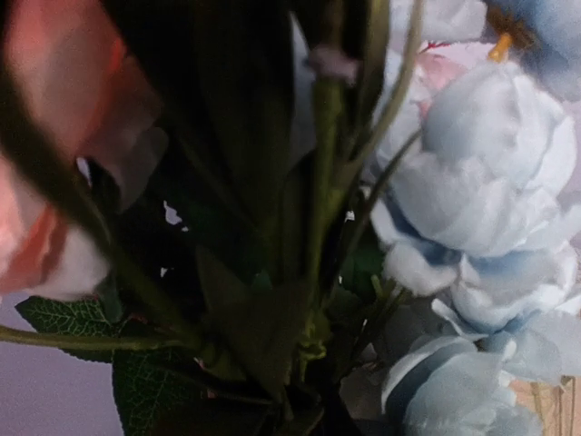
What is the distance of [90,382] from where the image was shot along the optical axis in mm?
209

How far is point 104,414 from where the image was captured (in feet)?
0.705

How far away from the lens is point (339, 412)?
0.062 m

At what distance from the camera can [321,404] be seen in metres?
0.066

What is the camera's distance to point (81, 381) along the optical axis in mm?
200

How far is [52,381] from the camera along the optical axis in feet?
0.565
